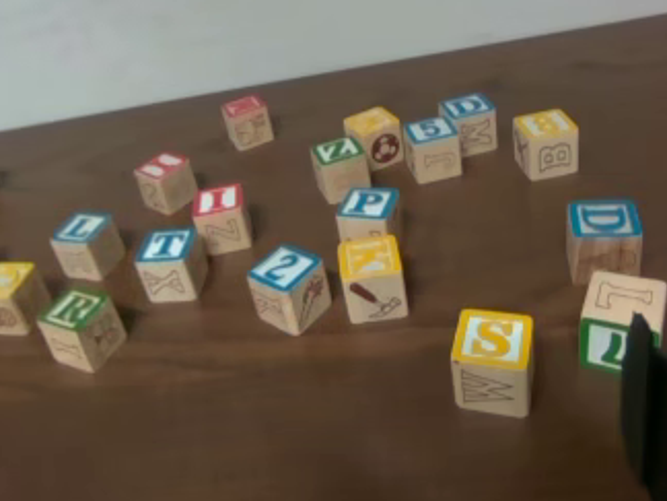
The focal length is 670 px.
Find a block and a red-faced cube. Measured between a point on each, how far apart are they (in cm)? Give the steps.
Block: at (493, 363), depth ≈ 26.6 cm
Red-faced cube: at (223, 221), depth ≈ 40.4 cm
Offset in the image plane ≈ 12.8 cm
Depth offset = 40.4 - 26.6 = 13.8 cm
Total distance = √(offset in the image plane² + depth offset²) = √(12.8² + 13.8²) = 18.8 cm
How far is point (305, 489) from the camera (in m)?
0.270
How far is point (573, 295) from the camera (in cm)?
32.8
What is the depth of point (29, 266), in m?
0.391
